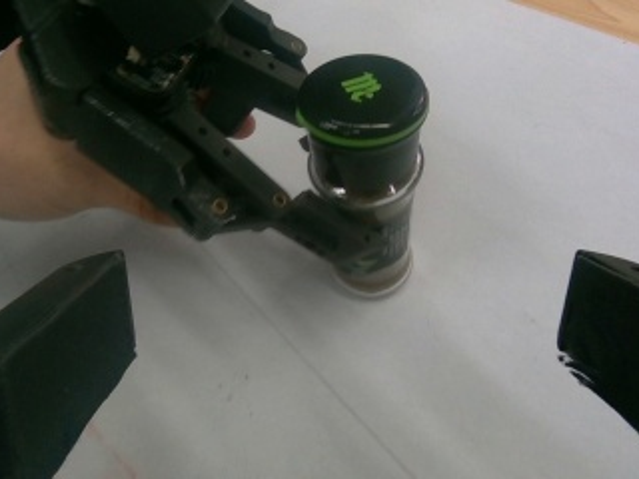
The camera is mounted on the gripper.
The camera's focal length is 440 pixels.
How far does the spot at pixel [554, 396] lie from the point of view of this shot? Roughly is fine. 7in from the camera.
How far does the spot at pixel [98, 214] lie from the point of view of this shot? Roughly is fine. 10in from the camera.
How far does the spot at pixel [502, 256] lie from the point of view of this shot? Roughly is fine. 9in from the camera.
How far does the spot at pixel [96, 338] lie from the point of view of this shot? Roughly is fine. 3in from the camera.
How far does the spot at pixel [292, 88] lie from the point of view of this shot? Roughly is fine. 7in from the camera.
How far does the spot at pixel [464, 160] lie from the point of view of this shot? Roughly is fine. 10in from the camera.
